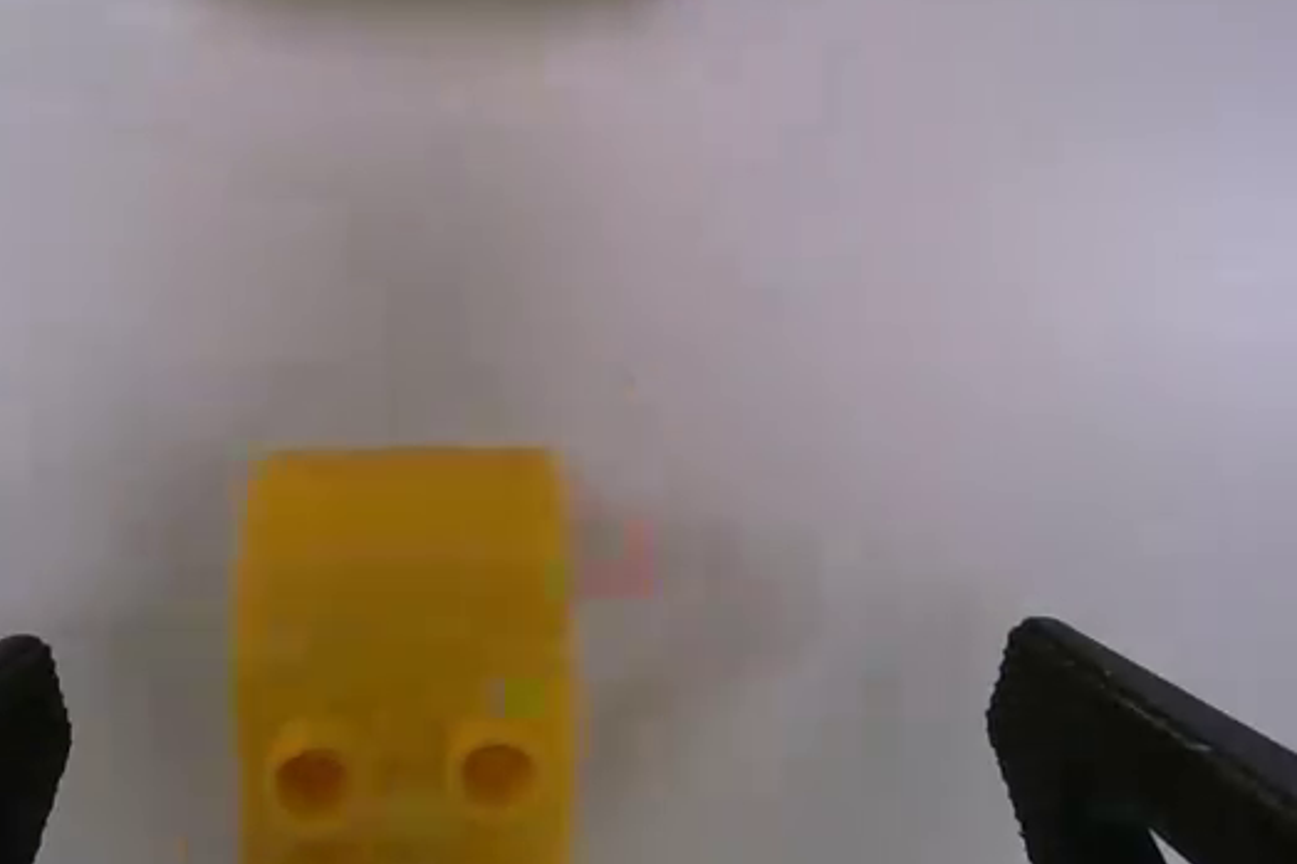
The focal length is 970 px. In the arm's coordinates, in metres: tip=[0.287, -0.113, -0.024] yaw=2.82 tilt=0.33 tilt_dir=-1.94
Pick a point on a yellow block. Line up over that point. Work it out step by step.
Yellow block: at (412, 592)
Going straight down, the gripper lands at: (531, 682)
Gap right in the picture ≈ -0.010 m
Gap up in the picture ≈ 0.012 m
Picture right, in the arm's axes = (cos(yaw), sin(yaw)) = (cos(2.82), sin(2.82)) = (-0.949, 0.316)
Picture up, in the arm's axes = (-sin(yaw), cos(yaw)) = (-0.316, -0.949)
Move = gap right * picture right + gap up * picture up = -0.010 * (-0.949, 0.316) + 0.012 * (-0.316, -0.949) = (0.006, -0.015) m
Target = tip + move = (0.287, -0.113) + (0.006, -0.015) = (0.293, -0.128) m
Distance to move = sqrt(0.006^2 + (-0.015)^2) = 0.016 m
Lined up to begin with (within 0.02 m)? 0.016 < 0.02, so yes
